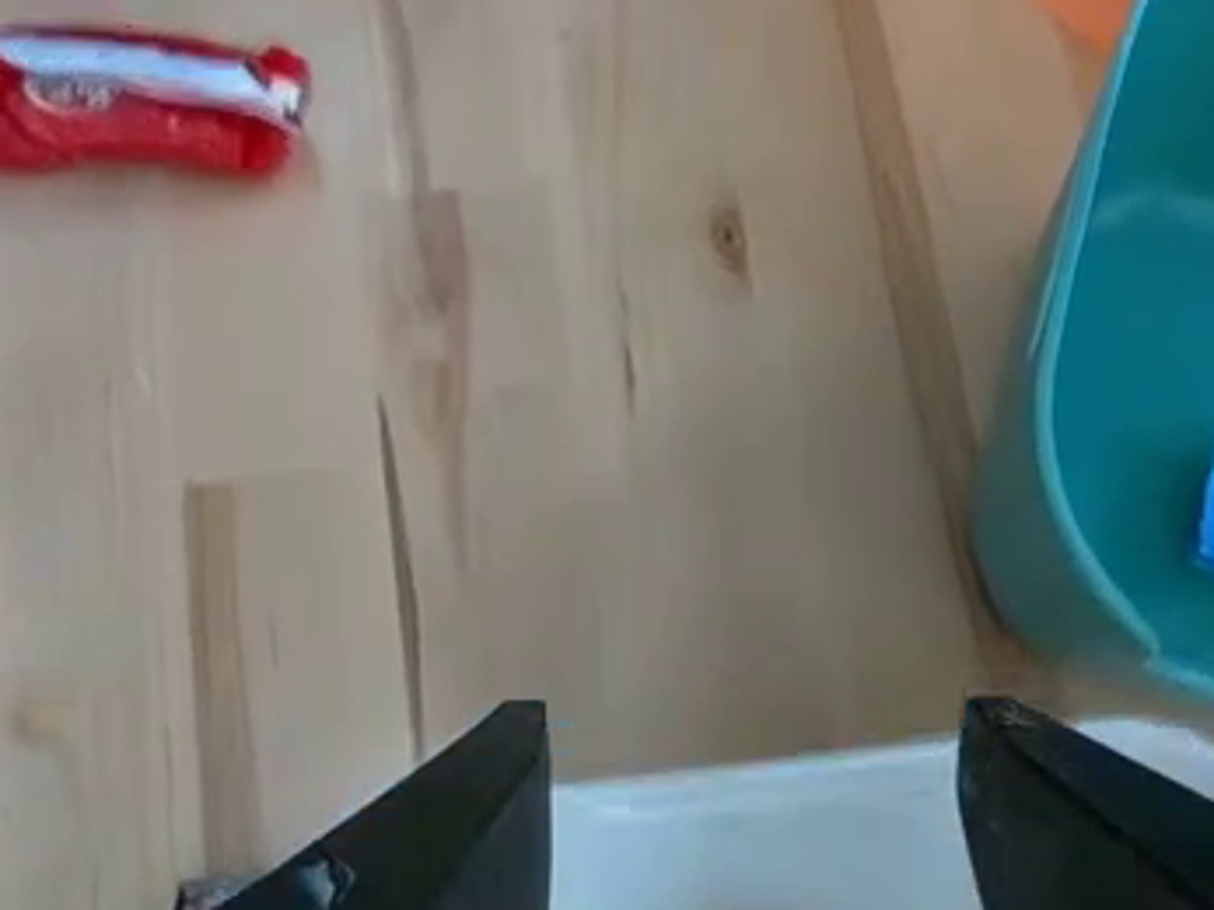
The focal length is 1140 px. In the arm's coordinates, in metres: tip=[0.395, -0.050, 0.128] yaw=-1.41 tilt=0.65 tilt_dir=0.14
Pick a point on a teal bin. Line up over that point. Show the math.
Teal bin: pixel (1107, 330)
Going straight down, the gripper lands at: (719, 837)
Error right in the image ~ 0.089 m
Error up in the image ~ 0.113 m
Image right, in the arm's axes = (cos(yaw), sin(yaw)) = (cos(-1.41), sin(-1.41)) = (0.160, -0.987)
Image up, in the arm's axes = (-sin(yaw), cos(yaw)) = (0.987, 0.160)
Move = error right * image right + error up * image up = 0.089 * (0.160, -0.987) + 0.113 * (0.987, 0.160) = (0.126, -0.070) m
New position = tip + move = (0.395, -0.050) + (0.126, -0.070) = (0.521, -0.120) m
Length of the move = sqrt(0.126**2 + (-0.070)**2) = 0.144 m
Lined up before the move (within 0.02 m)? 0.144 >= 0.02, so no
